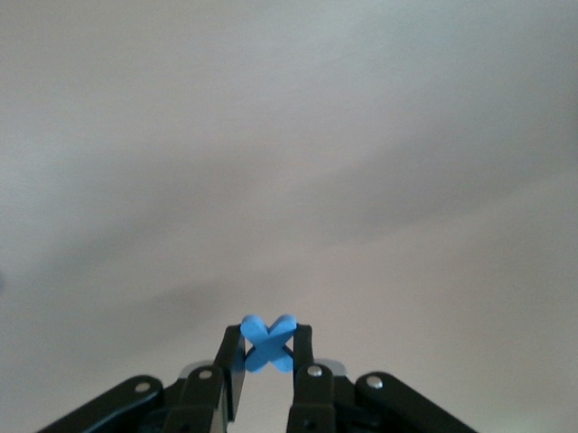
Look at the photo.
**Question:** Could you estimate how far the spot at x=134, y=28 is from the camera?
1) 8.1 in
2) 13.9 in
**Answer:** 1)

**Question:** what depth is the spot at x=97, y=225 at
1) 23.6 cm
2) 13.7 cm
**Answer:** 1)

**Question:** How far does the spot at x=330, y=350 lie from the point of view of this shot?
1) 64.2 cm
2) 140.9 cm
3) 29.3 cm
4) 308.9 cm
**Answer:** 3)

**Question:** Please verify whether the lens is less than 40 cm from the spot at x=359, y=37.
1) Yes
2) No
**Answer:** 1)

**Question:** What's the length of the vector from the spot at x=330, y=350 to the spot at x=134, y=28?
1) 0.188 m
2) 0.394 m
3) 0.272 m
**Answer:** 3)

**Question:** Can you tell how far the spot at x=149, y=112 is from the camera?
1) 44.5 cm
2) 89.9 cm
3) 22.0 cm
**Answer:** 3)

